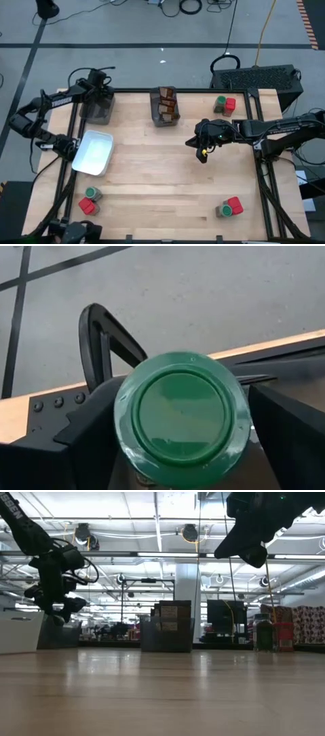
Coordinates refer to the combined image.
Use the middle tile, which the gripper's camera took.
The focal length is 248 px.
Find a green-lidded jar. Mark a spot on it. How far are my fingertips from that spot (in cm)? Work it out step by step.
Where the fingertips would meet: pixel (186, 398), depth ≈ 11.0 cm
Green-lidded jar: pixel (182, 410), depth ≈ 8.2 cm
Forward = object depth - fingertip depth = 8.2 - 11.0 = -2.8 cm
Right of the fingertips ≈ -0.4 cm
Down from the fingertips ≈ -0.1 cm
Distance = √(forward² + right² + down²) = √((-2.8)² + (-0.4)² + (-0.1)²) = 2.8 cm
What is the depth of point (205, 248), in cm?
129.8
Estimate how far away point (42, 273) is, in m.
1.62
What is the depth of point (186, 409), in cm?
8.2
